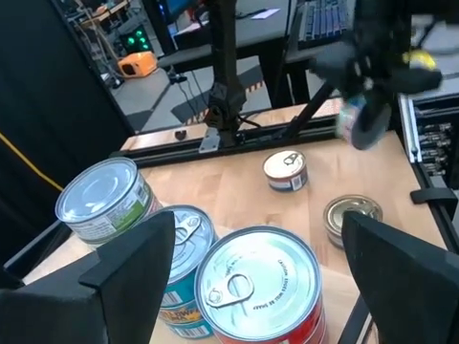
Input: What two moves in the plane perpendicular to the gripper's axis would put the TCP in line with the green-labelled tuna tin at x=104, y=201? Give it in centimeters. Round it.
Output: Left by 12 cm, down by 6 cm.
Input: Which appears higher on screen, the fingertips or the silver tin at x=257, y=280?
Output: The fingertips.
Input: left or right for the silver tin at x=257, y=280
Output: Right.
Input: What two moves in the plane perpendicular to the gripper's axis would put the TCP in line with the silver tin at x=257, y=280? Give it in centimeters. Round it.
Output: Right by 1 cm, down by 8 cm.
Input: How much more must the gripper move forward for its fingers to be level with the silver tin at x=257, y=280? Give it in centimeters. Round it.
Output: 8 cm.
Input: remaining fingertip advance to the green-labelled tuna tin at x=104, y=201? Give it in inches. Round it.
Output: 6 in.
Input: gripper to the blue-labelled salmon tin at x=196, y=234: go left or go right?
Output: Left.
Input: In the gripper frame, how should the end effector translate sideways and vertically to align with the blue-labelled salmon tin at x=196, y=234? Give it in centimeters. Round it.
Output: Left by 4 cm, down by 8 cm.
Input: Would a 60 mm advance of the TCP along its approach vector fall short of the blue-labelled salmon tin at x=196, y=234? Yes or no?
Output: Yes.
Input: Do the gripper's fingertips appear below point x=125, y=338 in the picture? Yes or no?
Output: No.
